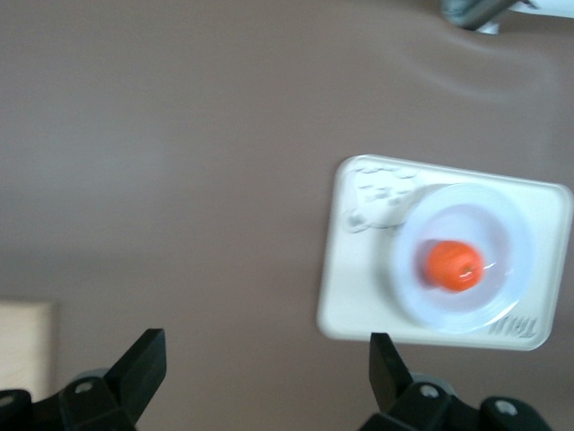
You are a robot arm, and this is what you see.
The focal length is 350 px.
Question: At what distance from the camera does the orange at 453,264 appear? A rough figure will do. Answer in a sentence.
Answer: From where the picture was taken, the orange at 453,264 is about 0.48 metres away.

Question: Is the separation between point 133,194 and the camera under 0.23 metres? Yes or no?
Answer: no

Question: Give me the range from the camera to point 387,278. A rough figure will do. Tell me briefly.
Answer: Point 387,278 is at a depth of 0.52 metres.

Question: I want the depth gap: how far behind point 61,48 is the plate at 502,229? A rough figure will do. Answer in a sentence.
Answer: Along the depth axis, the plate at 502,229 lies beyond point 61,48 by 0.10 metres.

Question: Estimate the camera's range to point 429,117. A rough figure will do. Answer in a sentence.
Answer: Seen from the camera, point 429,117 lies at a depth of 0.51 metres.

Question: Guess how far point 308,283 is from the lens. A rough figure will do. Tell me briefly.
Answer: The picture puts point 308,283 at a depth of 0.51 metres.

